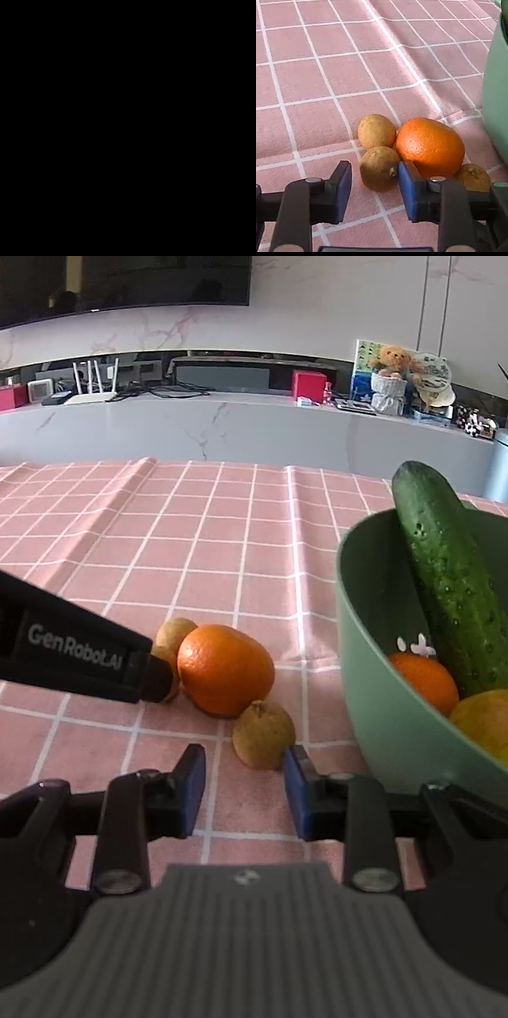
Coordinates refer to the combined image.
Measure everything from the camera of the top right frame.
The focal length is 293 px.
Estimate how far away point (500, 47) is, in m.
0.176
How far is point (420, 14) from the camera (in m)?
0.328
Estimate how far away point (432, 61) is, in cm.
27.0
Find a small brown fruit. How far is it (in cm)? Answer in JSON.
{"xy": [379, 168], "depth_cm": 15.8}
